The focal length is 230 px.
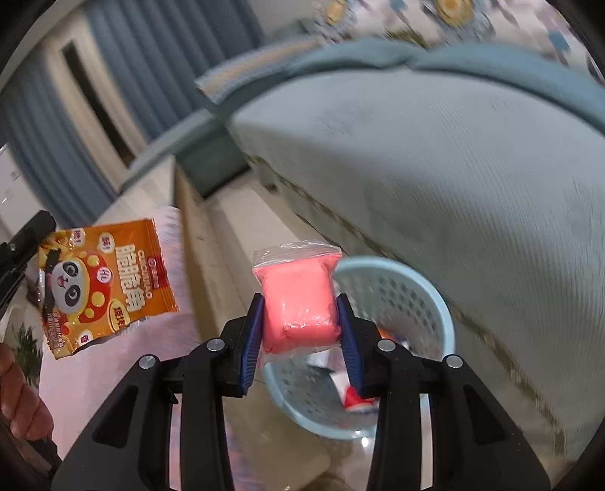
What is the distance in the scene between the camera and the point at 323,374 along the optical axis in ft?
1.295

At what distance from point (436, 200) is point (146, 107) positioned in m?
2.403

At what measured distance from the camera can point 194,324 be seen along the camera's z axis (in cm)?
23.4

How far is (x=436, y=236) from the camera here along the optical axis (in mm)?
261

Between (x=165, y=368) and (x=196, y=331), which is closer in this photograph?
(x=165, y=368)

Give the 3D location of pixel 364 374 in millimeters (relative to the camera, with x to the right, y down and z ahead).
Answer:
(21, 43, 68)

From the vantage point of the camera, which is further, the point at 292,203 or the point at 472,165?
the point at 292,203

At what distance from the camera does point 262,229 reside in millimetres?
951

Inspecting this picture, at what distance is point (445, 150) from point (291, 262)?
239 mm

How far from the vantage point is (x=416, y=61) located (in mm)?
416

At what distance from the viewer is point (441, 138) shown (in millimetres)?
239

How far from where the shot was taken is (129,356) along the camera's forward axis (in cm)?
20.4

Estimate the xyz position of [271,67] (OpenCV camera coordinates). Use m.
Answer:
(-0.145, -0.852, 0.867)

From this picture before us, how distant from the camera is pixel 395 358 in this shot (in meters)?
0.071

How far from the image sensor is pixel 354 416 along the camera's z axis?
0.280 m

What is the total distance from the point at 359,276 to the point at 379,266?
1.78 inches

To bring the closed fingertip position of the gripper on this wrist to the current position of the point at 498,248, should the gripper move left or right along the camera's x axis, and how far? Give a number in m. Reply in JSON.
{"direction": "right", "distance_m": 0.197}

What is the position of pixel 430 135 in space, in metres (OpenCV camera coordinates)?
(0.170, -0.147, 0.251)

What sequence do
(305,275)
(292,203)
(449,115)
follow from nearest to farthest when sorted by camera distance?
(305,275) < (449,115) < (292,203)

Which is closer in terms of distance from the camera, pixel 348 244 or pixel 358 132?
pixel 358 132

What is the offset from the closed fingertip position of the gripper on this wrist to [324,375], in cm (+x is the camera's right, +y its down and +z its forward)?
(4.2, 21.1, 26.4)

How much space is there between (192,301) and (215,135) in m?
1.130

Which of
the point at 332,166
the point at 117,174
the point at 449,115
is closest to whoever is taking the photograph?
the point at 449,115

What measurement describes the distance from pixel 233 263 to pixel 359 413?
0.720 metres

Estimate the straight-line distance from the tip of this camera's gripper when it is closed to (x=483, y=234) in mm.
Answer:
198

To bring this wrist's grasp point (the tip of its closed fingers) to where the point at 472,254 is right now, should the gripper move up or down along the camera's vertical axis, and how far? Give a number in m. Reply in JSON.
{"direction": "up", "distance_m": 0.026}

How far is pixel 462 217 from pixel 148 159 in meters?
1.446
